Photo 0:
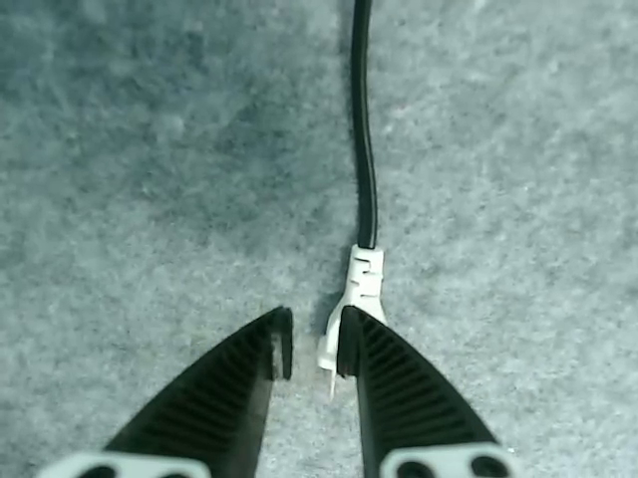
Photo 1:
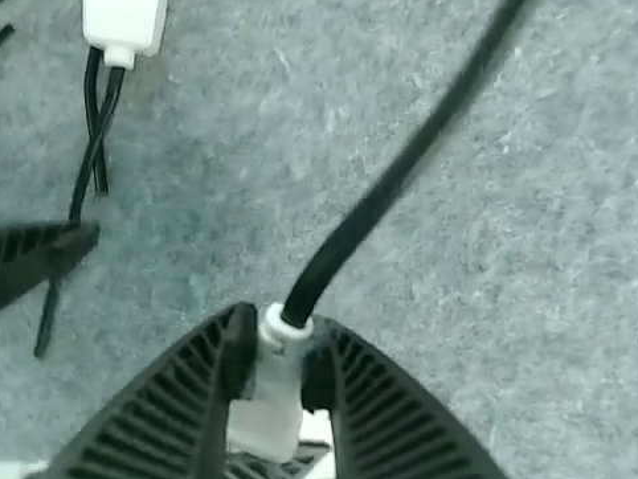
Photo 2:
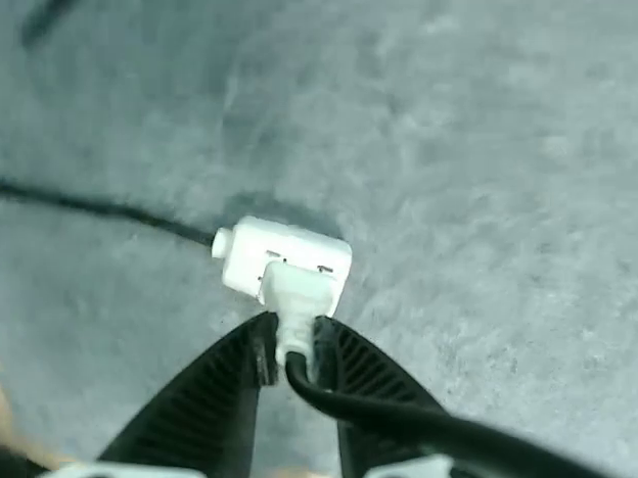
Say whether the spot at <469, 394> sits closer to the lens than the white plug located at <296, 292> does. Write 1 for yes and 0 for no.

0

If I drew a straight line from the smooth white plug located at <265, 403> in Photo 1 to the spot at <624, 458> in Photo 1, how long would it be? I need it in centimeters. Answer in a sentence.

The distance of the smooth white plug located at <265, 403> in Photo 1 from the spot at <624, 458> in Photo 1 is about 14.2 centimeters.

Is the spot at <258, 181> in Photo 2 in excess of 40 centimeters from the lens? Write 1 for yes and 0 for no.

0

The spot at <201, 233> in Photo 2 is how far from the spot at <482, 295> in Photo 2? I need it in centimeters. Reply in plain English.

Straight-line distance, the spot at <482, 295> in Photo 2 to the spot at <201, 233> in Photo 2: 12.9 centimeters.

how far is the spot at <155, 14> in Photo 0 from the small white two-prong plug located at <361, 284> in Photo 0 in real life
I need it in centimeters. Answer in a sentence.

The straight-line distance between the small white two-prong plug located at <361, 284> in Photo 0 and the spot at <155, 14> in Photo 0 is 9.0 centimeters.

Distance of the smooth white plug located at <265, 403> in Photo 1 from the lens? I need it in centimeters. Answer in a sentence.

The depth of the smooth white plug located at <265, 403> in Photo 1 is 12.4 centimeters.

